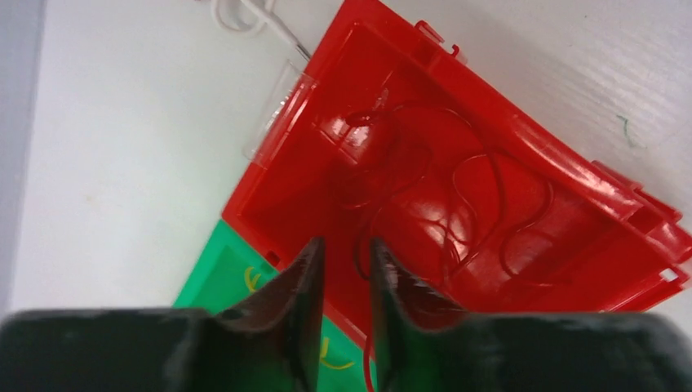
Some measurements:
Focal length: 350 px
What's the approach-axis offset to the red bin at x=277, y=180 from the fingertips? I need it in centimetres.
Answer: Roughly 3 cm.
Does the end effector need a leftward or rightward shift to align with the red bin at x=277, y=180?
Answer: Should be left.
